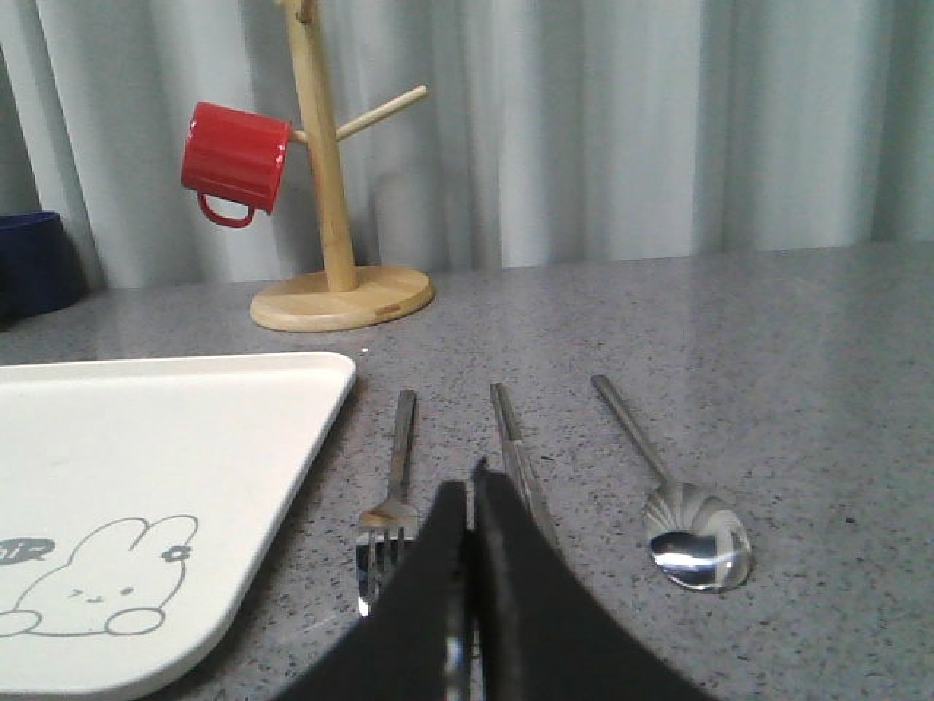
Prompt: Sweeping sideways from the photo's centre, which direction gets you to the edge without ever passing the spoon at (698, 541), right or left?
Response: Left.

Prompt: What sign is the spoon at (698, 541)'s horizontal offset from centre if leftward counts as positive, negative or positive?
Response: Negative.

